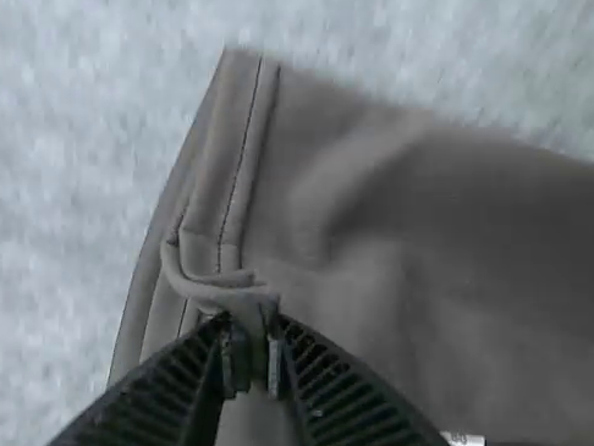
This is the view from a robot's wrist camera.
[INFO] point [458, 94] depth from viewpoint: 18.7 cm.
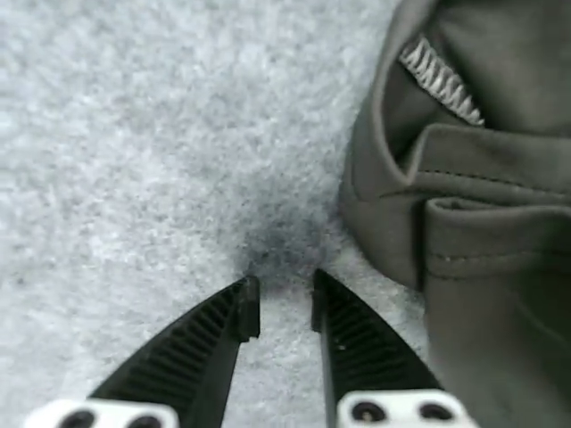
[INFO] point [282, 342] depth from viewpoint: 12.7 cm.
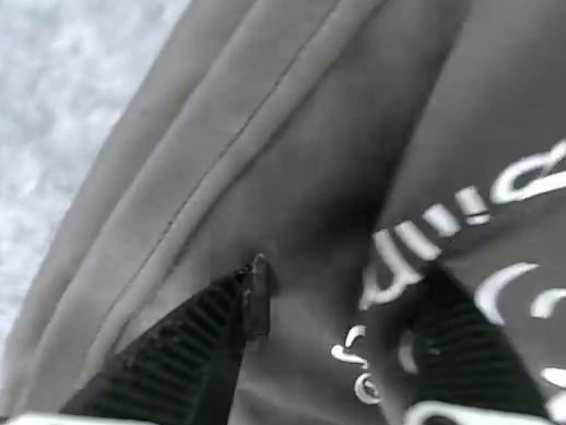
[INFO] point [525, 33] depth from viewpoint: 8.5 cm.
